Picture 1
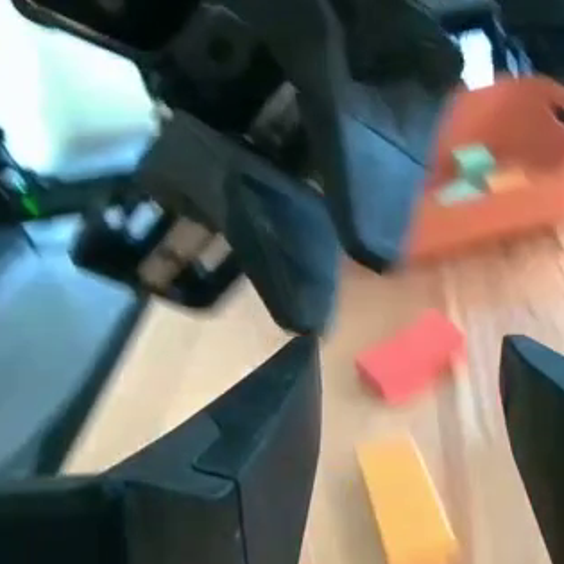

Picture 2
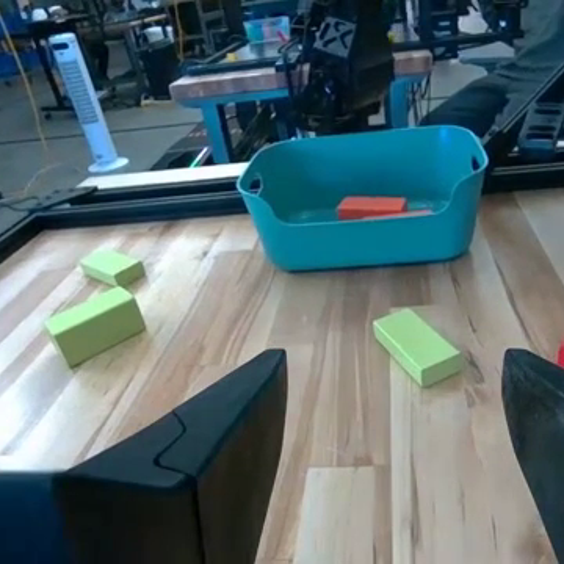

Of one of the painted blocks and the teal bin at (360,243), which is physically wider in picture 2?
The teal bin.
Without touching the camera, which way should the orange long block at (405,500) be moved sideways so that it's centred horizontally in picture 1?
Left.
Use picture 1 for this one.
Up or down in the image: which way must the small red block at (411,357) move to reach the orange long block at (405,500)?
Down.
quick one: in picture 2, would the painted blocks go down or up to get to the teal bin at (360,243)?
Up.
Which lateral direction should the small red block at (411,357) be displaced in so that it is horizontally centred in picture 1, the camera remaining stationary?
Left.
